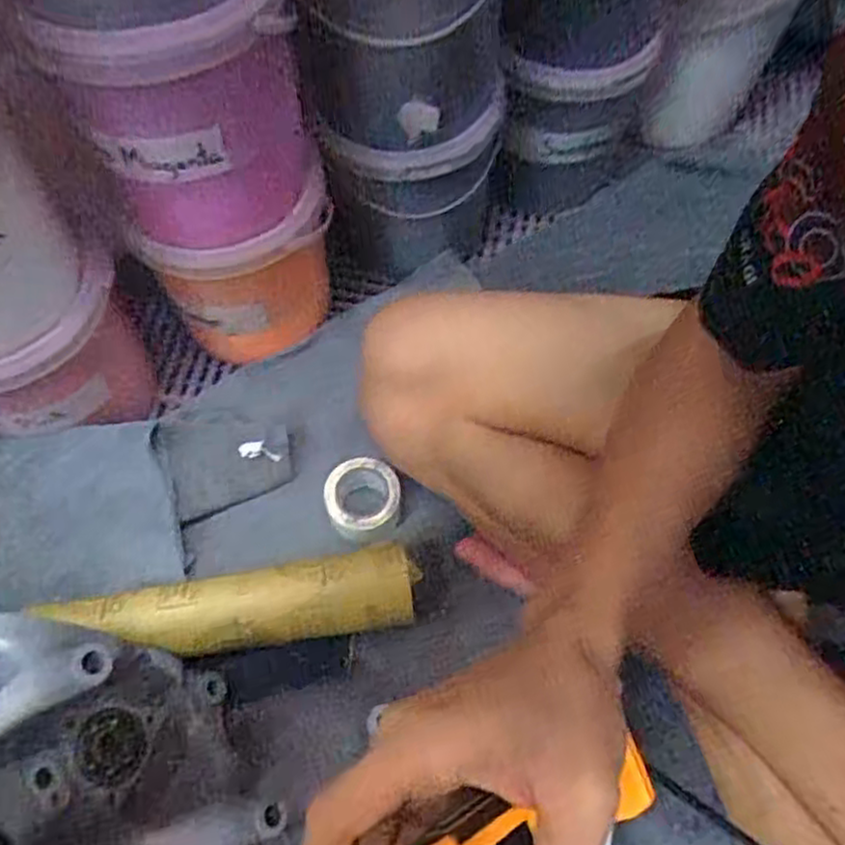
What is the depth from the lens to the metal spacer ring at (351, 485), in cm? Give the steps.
Edge pixels: (362, 456), (362, 539)
True size across the view ≈ 6.6 cm
Apparent size = 539 - 456 = 83 px
Focal length ≈ 750 px
Distance from the camera = focal length * true size / apparent size = 750 * 6.6 / 83 = 59.6 cm
